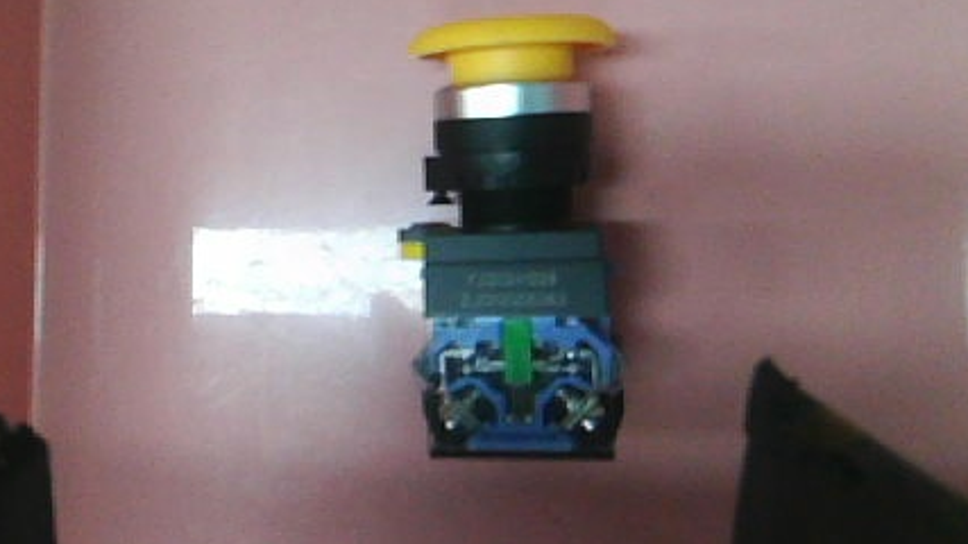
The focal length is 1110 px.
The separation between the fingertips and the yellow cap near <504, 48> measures 0.101 m.
